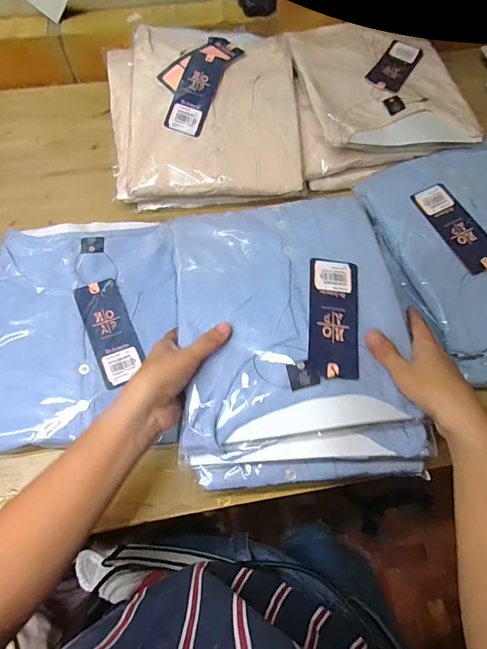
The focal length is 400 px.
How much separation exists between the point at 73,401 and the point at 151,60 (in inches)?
16.89

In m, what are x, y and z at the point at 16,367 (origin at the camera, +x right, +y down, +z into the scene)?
(-0.228, 0.044, 0.401)

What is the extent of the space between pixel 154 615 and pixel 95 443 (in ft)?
0.423

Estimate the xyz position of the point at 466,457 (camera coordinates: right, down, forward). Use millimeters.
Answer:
(166, 98, 297)

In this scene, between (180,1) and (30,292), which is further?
(180,1)

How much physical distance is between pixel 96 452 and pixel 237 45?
0.535m

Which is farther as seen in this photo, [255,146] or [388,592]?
[388,592]

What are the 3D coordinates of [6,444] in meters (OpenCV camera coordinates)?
(-0.224, 0.114, 0.378)

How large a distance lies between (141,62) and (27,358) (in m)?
0.388

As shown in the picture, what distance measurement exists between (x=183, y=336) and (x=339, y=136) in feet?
0.997

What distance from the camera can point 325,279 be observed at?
37.9 centimetres

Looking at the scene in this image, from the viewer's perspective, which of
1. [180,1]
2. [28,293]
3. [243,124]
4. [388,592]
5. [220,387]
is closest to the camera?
[220,387]

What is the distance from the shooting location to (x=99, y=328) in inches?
16.54

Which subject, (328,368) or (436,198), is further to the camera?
(436,198)

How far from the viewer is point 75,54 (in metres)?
0.578

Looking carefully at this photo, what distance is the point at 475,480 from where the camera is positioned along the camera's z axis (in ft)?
0.959

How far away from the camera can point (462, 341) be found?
1.348 feet

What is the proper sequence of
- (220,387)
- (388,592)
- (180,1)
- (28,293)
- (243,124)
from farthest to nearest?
(388,592) > (180,1) > (243,124) > (28,293) > (220,387)

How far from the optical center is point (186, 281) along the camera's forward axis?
0.381 metres

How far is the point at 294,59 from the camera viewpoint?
1.752 ft

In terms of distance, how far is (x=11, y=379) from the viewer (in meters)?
0.398

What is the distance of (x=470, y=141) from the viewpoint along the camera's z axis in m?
0.500

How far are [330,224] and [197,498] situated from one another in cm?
30.5
